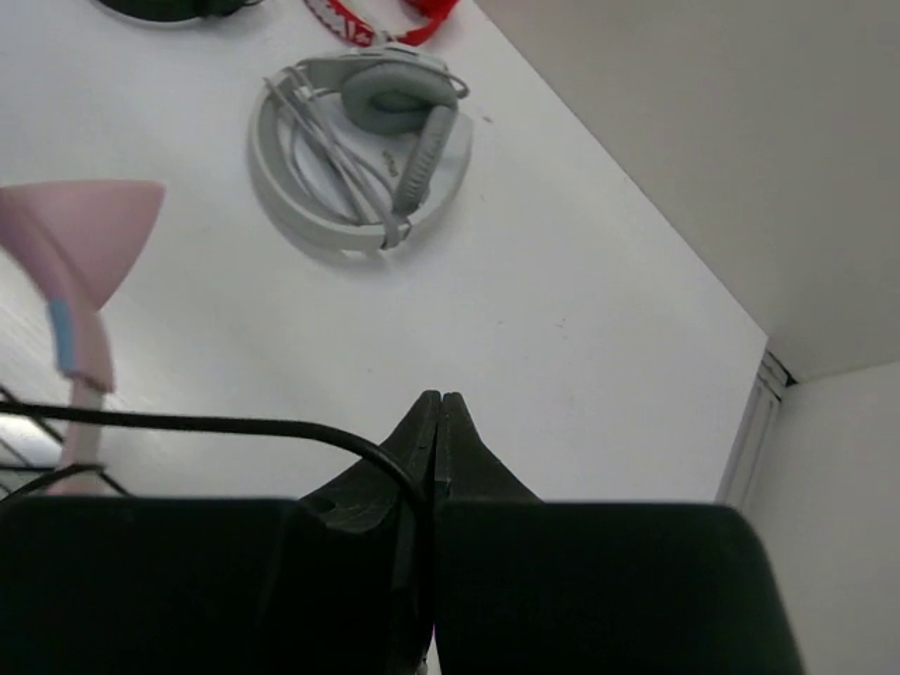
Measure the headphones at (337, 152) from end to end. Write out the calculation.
Real size ≈ 20.3 cm
Edges: (249, 163), (471, 136)
Apparent size = √((471 − 249)² + (163 − 136)²) = 224 px
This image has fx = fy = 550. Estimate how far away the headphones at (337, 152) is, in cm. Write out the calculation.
Depth = focal length × real size / apparent size = 550 × 20.3 / 224 = 49.8 cm
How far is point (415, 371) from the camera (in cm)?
52.4
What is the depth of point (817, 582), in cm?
59.4
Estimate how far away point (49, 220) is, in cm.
16.9
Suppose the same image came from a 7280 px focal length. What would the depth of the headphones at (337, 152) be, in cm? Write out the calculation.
Depth = focal length × real size / apparent size = 7280 × 20.3 / 224 = 659.8 cm
